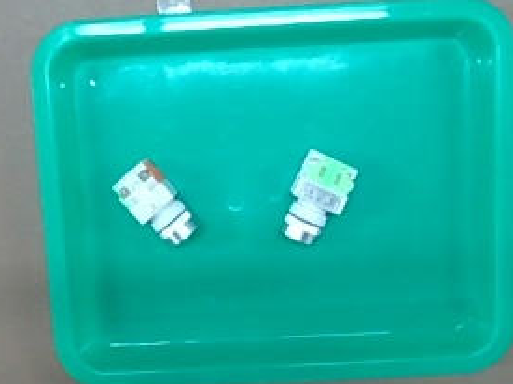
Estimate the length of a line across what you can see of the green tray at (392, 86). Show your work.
Actual span ~ 26.3 cm
Edge pixels: (270, 9), (291, 382)
Span in the image = sqrt((291 - 270)**2 + (382 - 9)**2) = 374 px
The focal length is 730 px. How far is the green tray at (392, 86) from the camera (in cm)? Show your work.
Depth = focal length * actual span / span in the image = 730 * 26.3 / 374 = 51.3 cm
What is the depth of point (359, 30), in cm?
50.2
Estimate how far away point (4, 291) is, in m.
0.549
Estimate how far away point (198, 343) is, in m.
0.546
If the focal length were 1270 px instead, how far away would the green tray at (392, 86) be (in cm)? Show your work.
Depth = focal length * actual span / span in the image = 1270 * 26.3 / 374 = 89.3 cm
